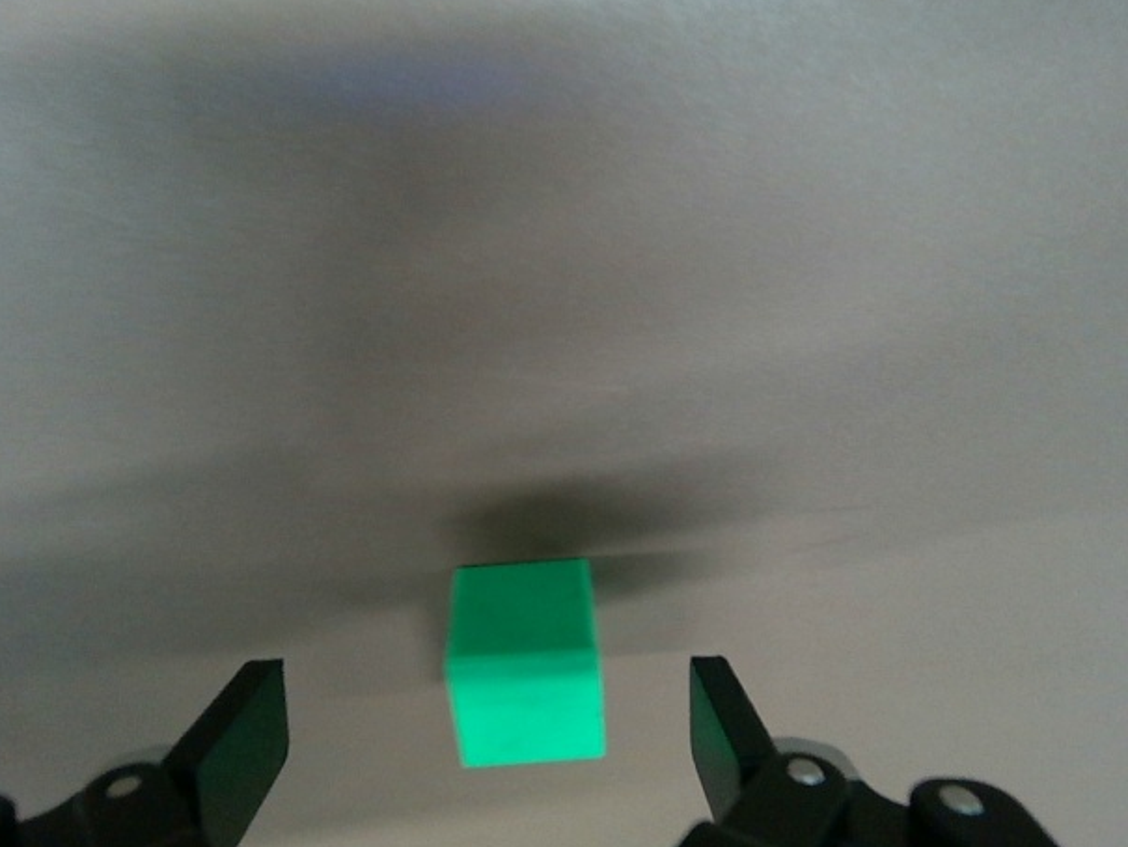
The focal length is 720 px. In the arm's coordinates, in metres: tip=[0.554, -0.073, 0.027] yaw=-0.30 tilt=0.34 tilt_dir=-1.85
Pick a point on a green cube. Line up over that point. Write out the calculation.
Green cube: pixel (521, 661)
Where the gripper would land: (489, 658)
Error right in the image ~ 0.008 m
Error up in the image ~ 0.000 m
Image right, in the arm's axes = (cos(yaw), sin(yaw)) = (cos(-0.30), sin(-0.30)) = (0.955, -0.296)
Image up, in the arm's axes = (-sin(yaw), cos(yaw)) = (0.296, 0.955)
Move = error right * image right + error up * image up = 0.008 * (0.955, -0.296) + 0.000 * (0.296, 0.955) = (0.008, -0.002) m
Goal = tip + move = (0.554, -0.073) + (0.008, -0.002) = (0.562, -0.075) m
Length of the move = sqrt(0.008**2 + (-0.002)**2) = 0.008 m
Already lined up (within 0.02 m)? 0.008 < 0.02, so yes
